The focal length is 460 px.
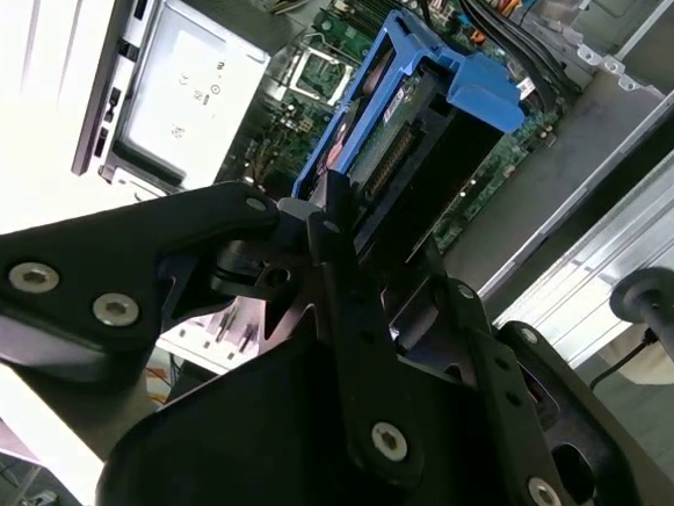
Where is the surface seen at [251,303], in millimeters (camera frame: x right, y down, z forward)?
(-117, 69, 627)

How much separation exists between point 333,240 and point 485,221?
1.321 ft

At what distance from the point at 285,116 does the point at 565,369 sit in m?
0.410

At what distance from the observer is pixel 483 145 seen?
0.119 m

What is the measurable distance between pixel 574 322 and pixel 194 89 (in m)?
0.531

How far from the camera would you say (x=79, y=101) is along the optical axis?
12.78 inches

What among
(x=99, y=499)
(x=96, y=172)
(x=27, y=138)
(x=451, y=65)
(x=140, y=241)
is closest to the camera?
(x=99, y=499)

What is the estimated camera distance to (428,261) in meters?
0.132

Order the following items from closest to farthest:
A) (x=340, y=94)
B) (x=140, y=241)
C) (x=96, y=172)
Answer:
(x=140, y=241)
(x=96, y=172)
(x=340, y=94)

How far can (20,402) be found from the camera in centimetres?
6.6

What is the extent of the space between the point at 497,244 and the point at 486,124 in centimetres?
32.0

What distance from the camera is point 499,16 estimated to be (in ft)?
1.137

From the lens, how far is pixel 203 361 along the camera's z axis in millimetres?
708

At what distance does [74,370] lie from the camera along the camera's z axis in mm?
65

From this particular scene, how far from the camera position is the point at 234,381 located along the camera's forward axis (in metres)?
0.071

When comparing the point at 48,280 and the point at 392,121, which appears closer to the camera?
the point at 48,280

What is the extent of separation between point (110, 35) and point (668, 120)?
14.43 inches

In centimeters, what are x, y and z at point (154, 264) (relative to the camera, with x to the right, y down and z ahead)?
(-3.2, 0.2, 7.9)

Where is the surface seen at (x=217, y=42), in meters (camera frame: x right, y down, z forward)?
(-0.081, -0.142, 0.307)

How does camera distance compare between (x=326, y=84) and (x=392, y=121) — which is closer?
(x=392, y=121)

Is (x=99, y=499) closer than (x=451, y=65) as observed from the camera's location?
Yes

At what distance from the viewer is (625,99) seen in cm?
35.0

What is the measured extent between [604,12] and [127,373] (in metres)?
0.491
